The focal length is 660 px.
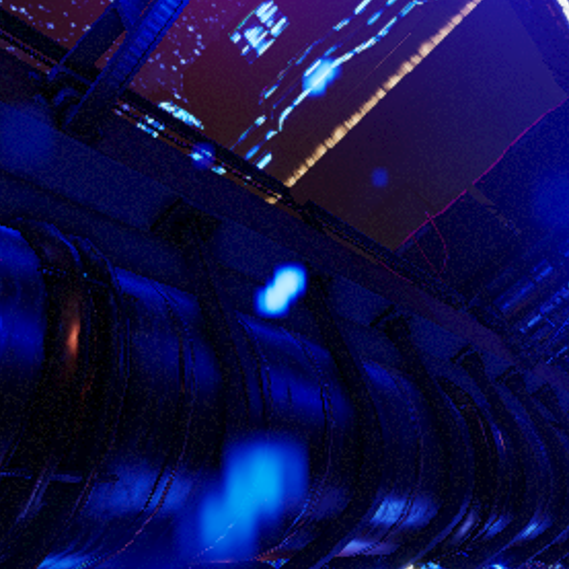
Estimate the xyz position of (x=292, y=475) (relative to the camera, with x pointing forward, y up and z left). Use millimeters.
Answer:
(4619, -1201, -60)

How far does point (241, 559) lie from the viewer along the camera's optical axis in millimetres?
4969

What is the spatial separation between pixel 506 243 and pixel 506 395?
11762mm

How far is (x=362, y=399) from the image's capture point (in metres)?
5.18

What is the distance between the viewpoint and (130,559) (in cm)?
412

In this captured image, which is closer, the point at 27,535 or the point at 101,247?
the point at 27,535

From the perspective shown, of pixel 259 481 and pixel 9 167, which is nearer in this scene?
pixel 9 167

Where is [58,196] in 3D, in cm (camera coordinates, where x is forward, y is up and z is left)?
(423, 60, 145)

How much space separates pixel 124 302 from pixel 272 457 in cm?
151

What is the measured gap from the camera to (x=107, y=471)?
11.5 feet

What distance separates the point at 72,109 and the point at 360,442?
320 cm

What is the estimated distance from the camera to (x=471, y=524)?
689cm

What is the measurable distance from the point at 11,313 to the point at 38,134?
1202 millimetres

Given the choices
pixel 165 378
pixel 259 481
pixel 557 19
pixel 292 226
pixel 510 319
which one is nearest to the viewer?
pixel 165 378

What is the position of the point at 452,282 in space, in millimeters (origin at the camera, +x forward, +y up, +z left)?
(21696, 223, -5529)

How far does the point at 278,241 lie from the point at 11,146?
2285mm

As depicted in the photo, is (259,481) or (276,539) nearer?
(259,481)

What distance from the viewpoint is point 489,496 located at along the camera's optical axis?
710 cm

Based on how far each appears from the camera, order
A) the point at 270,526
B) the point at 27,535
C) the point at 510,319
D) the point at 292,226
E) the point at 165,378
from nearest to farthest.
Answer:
1. the point at 27,535
2. the point at 165,378
3. the point at 270,526
4. the point at 292,226
5. the point at 510,319

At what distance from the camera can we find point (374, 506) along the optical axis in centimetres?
499

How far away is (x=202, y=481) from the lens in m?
4.01

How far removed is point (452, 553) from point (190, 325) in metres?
4.53

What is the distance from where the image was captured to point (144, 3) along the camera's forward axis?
13.0 ft
